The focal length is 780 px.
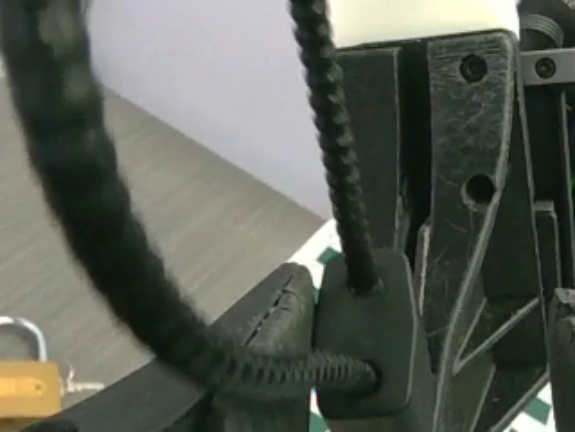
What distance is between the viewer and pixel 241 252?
831 millimetres

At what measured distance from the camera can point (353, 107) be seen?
21.0 centimetres

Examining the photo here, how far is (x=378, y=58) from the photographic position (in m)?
0.21

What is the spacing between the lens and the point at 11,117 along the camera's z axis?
88.0 centimetres

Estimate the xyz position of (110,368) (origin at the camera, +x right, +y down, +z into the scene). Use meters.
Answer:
(-0.135, 0.120, 0.662)

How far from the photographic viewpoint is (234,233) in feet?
2.80

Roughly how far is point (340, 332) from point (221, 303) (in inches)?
24.67

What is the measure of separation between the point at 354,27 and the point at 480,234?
0.246 ft

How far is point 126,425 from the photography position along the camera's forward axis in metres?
0.08

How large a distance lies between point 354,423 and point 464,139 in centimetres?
8.4

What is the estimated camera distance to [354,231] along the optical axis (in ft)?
0.46

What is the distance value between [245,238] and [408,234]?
25.83 inches

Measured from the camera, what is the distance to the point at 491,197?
0.19 m

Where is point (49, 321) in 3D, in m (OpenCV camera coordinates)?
(-0.185, 0.084, 0.680)

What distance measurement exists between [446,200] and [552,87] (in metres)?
0.05

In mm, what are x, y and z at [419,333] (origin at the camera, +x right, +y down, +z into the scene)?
(25, 22, 146)

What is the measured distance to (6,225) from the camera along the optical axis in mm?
751

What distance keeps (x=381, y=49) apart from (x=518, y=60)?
3.7cm
